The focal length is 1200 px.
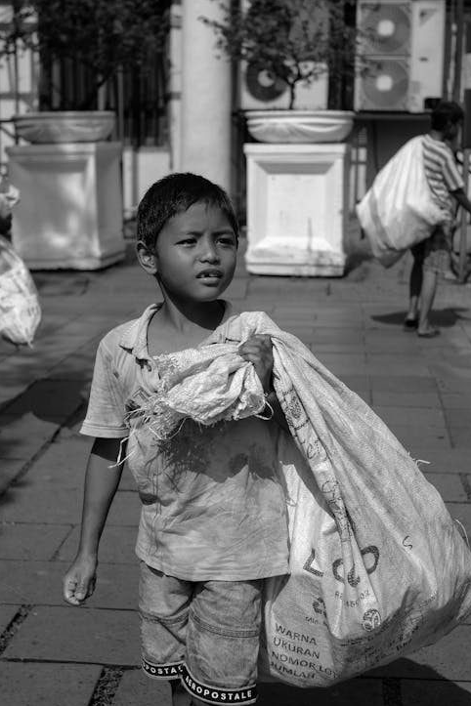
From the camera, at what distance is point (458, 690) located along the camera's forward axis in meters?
3.22

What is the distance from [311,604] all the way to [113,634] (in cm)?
123

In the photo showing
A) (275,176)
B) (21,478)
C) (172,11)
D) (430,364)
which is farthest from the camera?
(172,11)

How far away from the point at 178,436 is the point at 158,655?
1.67 ft

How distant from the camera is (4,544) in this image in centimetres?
432

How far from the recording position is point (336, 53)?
1157cm

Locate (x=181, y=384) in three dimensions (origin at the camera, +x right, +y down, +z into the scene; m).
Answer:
(-0.11, 0.06, 2.36)

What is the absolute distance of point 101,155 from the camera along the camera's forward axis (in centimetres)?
1103

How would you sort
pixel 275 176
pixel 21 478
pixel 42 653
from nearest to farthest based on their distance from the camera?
1. pixel 42 653
2. pixel 21 478
3. pixel 275 176

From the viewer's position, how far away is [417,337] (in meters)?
8.18

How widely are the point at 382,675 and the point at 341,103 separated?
43.2 ft

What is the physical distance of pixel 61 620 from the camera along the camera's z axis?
3656 millimetres

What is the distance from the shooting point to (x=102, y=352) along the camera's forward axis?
2699mm

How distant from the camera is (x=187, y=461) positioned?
2.51m

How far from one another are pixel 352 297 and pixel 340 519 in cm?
754

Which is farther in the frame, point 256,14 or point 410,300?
point 256,14

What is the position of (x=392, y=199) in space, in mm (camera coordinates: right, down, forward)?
(1069, -1045, 8154)

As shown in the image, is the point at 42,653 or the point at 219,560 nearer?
the point at 219,560

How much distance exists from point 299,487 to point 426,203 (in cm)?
570

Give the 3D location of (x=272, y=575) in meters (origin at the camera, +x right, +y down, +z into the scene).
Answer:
(0.08, 0.47, 2.50)

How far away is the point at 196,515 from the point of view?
8.27 feet

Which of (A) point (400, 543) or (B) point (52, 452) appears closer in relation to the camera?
(A) point (400, 543)

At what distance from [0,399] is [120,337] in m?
3.94
